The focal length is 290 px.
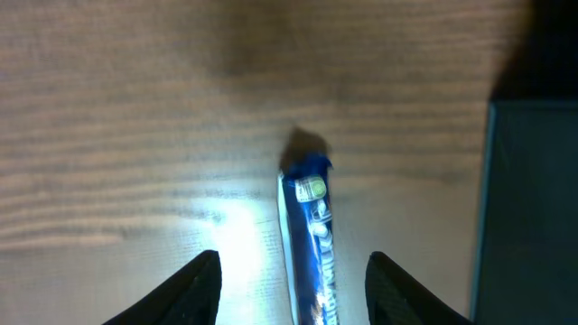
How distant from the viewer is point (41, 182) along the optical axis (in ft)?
0.593

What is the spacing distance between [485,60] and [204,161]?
0.629 ft

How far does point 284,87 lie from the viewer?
0.591ft

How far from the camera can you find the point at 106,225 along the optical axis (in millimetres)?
191

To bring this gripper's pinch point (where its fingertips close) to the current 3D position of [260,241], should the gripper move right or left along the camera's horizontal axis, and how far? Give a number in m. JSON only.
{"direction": "left", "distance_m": 0.021}

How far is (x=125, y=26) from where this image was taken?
0.164m

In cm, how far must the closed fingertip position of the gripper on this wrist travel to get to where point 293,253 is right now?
9.0

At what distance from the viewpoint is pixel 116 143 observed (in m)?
0.179

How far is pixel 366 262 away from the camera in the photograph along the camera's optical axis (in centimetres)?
21.5

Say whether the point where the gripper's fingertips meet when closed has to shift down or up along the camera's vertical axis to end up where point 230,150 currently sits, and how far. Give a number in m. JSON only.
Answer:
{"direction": "up", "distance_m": 0.042}

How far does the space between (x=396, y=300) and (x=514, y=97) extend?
0.632ft

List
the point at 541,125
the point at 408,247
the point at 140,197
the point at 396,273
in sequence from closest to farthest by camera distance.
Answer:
the point at 396,273, the point at 541,125, the point at 140,197, the point at 408,247

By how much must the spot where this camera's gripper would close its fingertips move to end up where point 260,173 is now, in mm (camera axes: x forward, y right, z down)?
(97, -19, -27)

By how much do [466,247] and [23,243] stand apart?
1.014 ft

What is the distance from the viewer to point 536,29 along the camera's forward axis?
0.185 m

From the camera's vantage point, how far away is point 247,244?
0.203 metres

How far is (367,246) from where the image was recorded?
8.36 inches

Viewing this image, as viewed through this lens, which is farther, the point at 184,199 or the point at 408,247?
the point at 408,247

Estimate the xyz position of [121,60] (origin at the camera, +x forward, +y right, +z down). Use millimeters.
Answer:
(168, -98, -60)

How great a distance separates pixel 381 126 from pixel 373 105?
1.5 centimetres

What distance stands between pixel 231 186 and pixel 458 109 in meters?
0.158

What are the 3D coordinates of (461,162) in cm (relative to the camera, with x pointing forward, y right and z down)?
(20.3, 11.8, -0.1)

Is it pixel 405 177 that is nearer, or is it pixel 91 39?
pixel 91 39

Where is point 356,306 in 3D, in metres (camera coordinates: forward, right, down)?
(0.224, 0.050, 0.110)

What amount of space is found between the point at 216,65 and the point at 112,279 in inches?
6.37

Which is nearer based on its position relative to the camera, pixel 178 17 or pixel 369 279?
pixel 369 279

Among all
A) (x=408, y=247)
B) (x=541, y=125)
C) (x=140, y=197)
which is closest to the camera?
(x=541, y=125)
